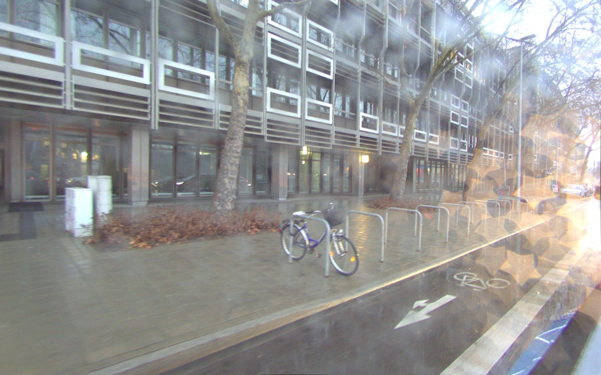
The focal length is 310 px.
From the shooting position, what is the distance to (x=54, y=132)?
1257 centimetres

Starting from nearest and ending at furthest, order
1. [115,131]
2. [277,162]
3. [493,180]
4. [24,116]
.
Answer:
[24,116], [115,131], [277,162], [493,180]

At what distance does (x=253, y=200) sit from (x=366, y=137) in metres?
8.75

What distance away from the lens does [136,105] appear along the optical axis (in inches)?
464

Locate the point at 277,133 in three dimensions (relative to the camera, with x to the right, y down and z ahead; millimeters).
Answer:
(-924, -2391, 15273)

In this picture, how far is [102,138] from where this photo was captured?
16.2 m

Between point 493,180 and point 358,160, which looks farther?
point 493,180

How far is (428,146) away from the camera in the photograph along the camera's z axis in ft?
86.7

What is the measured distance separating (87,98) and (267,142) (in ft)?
30.9

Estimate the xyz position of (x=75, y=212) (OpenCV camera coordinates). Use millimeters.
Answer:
(-4731, 579, 6663)

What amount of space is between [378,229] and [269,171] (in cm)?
1205

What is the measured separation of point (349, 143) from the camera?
62.7 ft

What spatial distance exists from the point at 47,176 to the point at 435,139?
29.5m

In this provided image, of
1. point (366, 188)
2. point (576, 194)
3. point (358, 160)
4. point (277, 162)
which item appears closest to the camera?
point (277, 162)

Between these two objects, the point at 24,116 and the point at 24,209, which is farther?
the point at 24,116

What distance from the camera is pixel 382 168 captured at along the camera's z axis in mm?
29363

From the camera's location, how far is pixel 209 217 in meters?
7.00

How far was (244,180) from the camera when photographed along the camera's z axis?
1980cm

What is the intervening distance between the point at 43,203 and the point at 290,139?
11.1 m

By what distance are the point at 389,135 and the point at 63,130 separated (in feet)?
67.1

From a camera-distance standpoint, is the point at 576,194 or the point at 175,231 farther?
the point at 576,194

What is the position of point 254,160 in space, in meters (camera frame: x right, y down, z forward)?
(-2.59, -1.43, 19.41)

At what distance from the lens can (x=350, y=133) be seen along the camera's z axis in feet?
66.2
